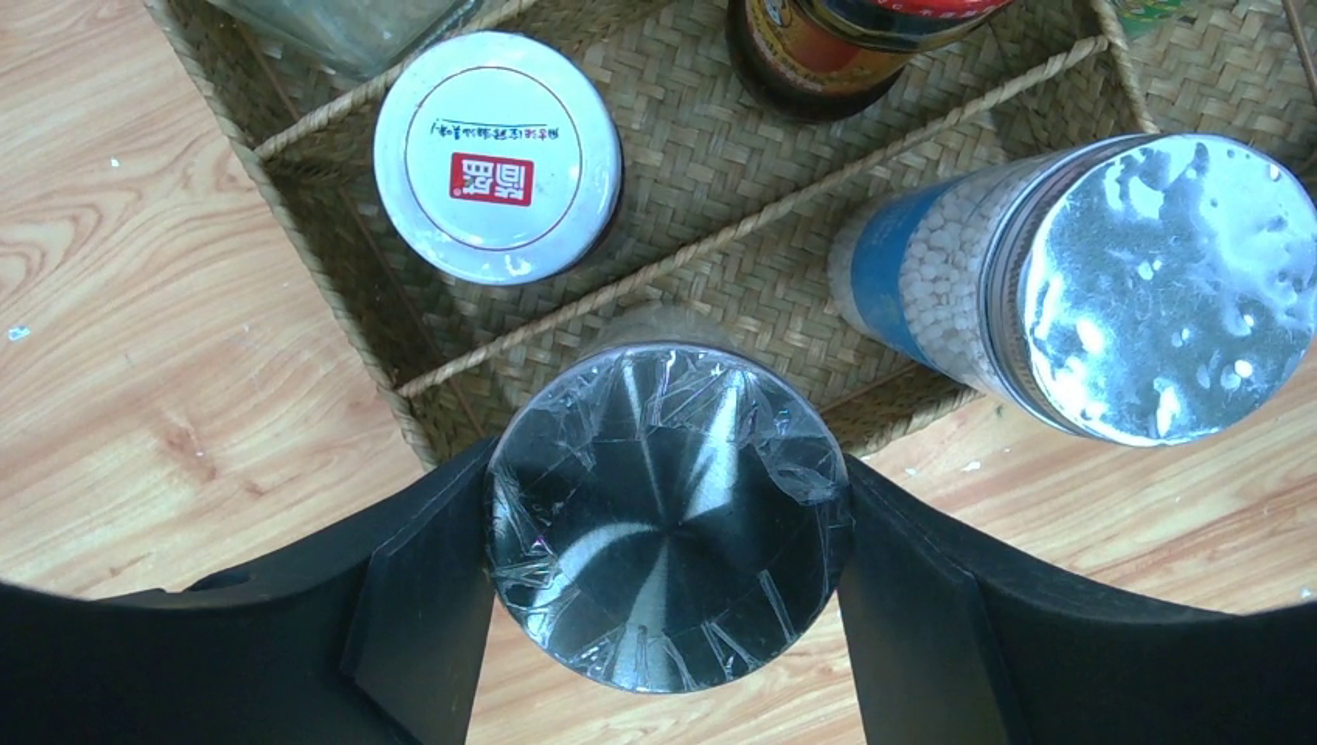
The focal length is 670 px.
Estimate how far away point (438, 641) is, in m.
0.103
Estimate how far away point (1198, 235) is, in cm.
11.5
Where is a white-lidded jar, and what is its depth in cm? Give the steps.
Position in the image: (496, 132)
Edges: (375, 159), (622, 159)
Apparent span = 622 - 375 = 247 px
True span ≈ 6.1 cm
Distance = focal length * true span / apparent span = 670 * 6.1 / 247 = 16.5 cm
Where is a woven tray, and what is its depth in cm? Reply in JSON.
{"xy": [747, 182], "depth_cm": 25.9}
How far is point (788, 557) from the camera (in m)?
0.122
